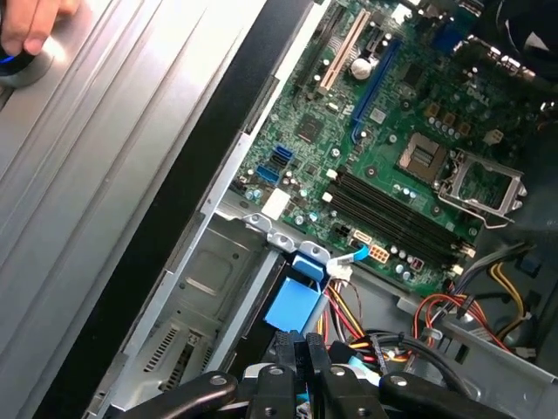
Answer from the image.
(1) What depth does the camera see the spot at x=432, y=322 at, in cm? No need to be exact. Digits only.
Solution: 32
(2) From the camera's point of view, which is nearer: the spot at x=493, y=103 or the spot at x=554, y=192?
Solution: spot at x=554, y=192
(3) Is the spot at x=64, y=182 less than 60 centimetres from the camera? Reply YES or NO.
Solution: YES.
